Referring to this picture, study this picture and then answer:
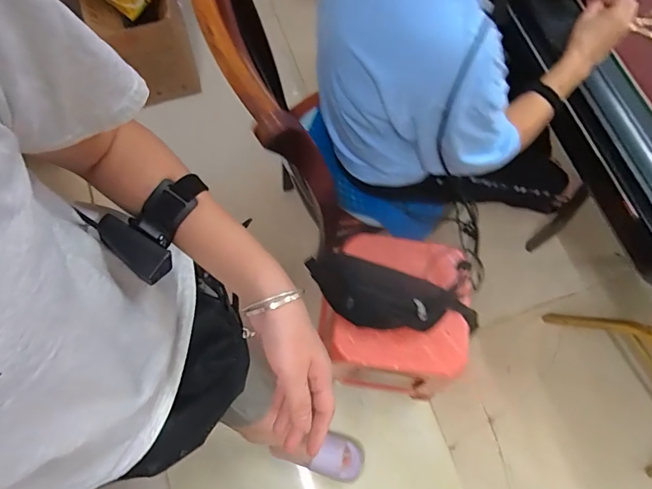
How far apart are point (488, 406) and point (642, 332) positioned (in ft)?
1.535

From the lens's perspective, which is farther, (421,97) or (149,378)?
(421,97)

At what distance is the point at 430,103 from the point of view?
2.130 ft

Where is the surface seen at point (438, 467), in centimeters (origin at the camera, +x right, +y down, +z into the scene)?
(33.4, 66.1, 131.3)

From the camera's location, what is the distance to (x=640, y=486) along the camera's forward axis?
4.230 feet

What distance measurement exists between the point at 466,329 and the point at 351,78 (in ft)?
1.830

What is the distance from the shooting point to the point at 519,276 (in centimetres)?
147.6

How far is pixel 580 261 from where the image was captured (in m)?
1.527

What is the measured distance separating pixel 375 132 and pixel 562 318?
921 mm

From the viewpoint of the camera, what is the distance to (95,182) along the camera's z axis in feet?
1.345

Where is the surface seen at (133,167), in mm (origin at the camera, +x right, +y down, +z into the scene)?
(-172, -69, 395)

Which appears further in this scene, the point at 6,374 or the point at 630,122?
the point at 630,122

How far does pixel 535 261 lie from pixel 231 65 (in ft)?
4.125

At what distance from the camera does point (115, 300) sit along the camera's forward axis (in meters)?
0.401

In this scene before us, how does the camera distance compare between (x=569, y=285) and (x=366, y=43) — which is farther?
(x=569, y=285)

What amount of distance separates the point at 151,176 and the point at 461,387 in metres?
1.218

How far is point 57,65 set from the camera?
24.7cm

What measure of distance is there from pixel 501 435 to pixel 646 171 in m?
0.871

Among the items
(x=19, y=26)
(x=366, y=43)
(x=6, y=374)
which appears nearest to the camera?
(x=19, y=26)

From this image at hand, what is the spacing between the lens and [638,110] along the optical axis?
77.1cm

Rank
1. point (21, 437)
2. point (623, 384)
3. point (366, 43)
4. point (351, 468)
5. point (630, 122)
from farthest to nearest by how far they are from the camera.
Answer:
point (623, 384) > point (351, 468) > point (630, 122) > point (366, 43) > point (21, 437)

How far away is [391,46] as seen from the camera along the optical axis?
23.90 inches

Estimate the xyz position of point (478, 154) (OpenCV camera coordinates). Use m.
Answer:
(0.251, -0.148, 0.730)
